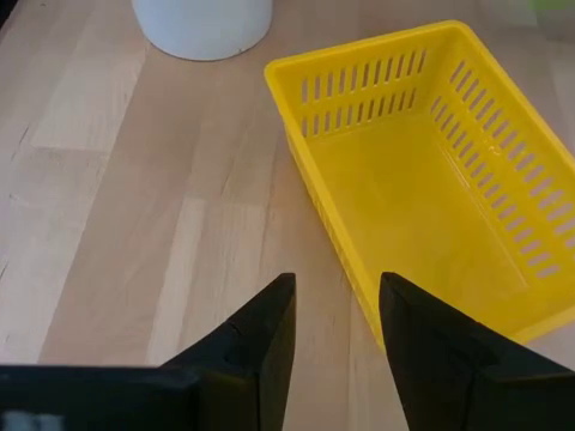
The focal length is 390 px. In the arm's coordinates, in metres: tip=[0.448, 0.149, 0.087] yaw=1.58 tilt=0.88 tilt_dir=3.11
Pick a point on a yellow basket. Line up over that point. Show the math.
Yellow basket: pixel (460, 202)
Spot straight below the gripper: (313, 351)
Error right in the image ≈ 0.085 m
Error up in the image ≈ 0.082 m
Image right, in the arm's axes = (cos(yaw), sin(yaw)) = (cos(1.58), sin(1.58)) = (-0.009, 1.000)
Image up, in the arm's axes = (-sin(yaw), cos(yaw)) = (-1.000, -0.009)
Move = error right × image right + error up × image up = 0.085 × (-0.009, 1.000) + 0.082 × (-1.000, -0.009) = (-0.083, 0.084) m
Goal = tip + move = (0.448, 0.149) + (-0.083, 0.084) = (0.365, 0.233) m
Distance to move = √((-0.083)² + 0.084²) = 0.118 m
Lined up already (within 0.02 m)? 0.118 ≥ 0.02, so no
